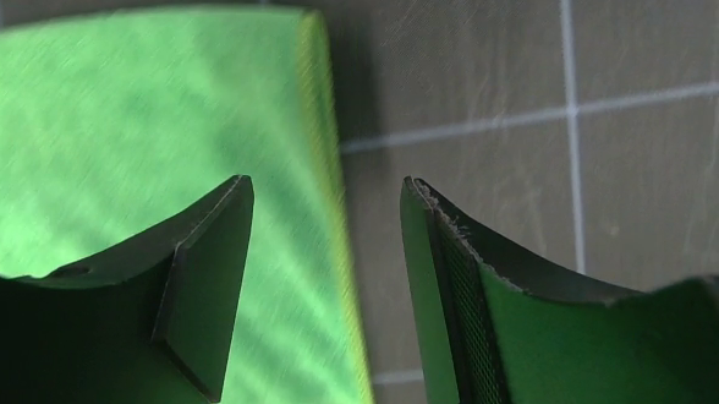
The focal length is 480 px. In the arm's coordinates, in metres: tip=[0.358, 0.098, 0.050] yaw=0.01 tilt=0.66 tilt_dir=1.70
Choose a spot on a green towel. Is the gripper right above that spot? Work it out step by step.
Green towel: pixel (88, 127)
Going straight down, the gripper lands at: (334, 161)
Error right in the image ~ -0.098 m
Error up in the image ~ 0.010 m
Image right, in the arm's axes = (cos(yaw), sin(yaw)) = (cos(0.01), sin(0.01)) = (1.000, 0.010)
Image up, in the arm's axes = (-sin(yaw), cos(yaw)) = (-0.010, 1.000)
Move = error right * image right + error up * image up = -0.098 * (1.000, 0.010) + 0.010 * (-0.010, 1.000) = (-0.098, 0.009) m
Goal = tip + move = (0.358, 0.098) + (-0.098, 0.009) = (0.260, 0.107) m
Distance to move = sqrt((-0.098)**2 + 0.009**2) = 0.098 m
Lined up (within 0.02 m)? 0.098 >= 0.02, so no
